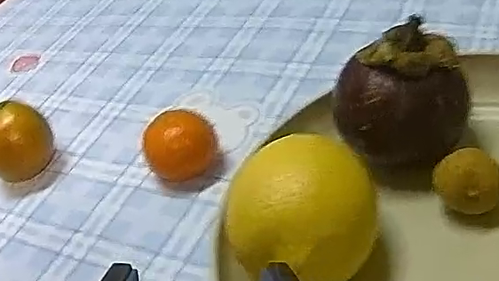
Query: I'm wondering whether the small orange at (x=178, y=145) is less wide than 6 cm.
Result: yes
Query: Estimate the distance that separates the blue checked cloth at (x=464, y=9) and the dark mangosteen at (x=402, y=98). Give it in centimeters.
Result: 16.1 cm
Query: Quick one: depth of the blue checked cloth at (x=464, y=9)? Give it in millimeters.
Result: 376 mm
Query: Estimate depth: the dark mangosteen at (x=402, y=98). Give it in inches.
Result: 9.9 in
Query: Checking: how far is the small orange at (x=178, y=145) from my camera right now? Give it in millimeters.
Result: 314 mm
